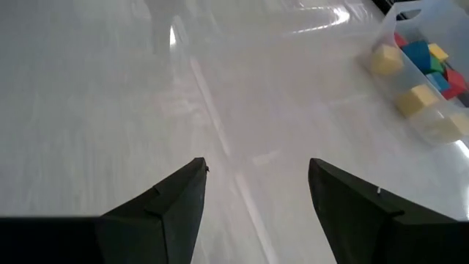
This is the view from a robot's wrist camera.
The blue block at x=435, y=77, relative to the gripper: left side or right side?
right
